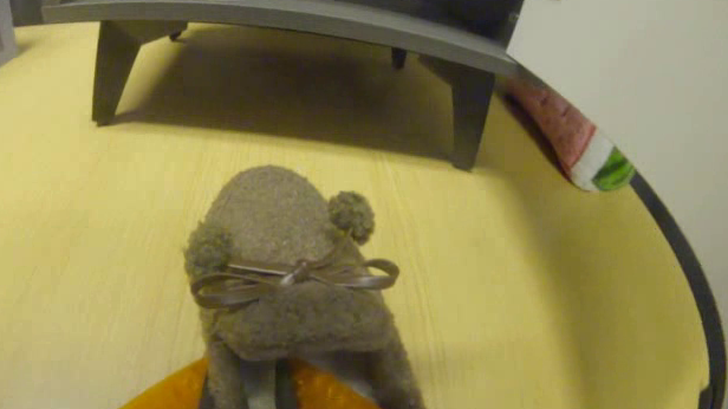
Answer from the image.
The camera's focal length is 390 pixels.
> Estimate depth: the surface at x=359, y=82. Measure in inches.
17.0 inches.
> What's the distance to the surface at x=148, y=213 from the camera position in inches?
8.6 inches.
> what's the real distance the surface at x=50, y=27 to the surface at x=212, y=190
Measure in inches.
21.2 inches.
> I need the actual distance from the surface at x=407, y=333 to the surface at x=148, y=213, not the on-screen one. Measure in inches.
7.2 inches.
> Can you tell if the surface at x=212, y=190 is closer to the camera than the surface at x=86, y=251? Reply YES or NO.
NO.
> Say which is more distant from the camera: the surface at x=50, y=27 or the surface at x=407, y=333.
The surface at x=50, y=27.
